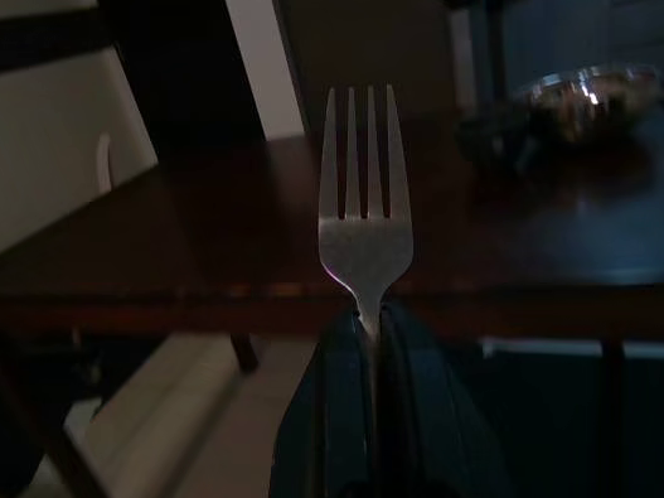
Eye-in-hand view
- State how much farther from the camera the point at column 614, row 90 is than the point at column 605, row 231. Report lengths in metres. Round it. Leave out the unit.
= 0.22
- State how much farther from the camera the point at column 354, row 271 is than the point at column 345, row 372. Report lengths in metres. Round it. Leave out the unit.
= 0.03
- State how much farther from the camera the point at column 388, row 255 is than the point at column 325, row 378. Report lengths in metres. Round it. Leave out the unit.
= 0.04
